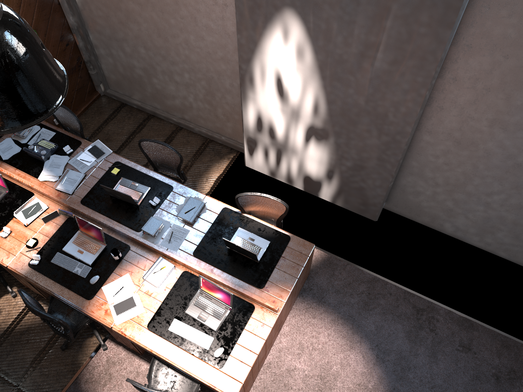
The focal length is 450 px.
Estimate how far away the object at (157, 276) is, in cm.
462.3
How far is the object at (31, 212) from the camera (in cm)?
506.4
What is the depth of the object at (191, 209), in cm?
507.0
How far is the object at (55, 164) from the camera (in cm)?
542.6
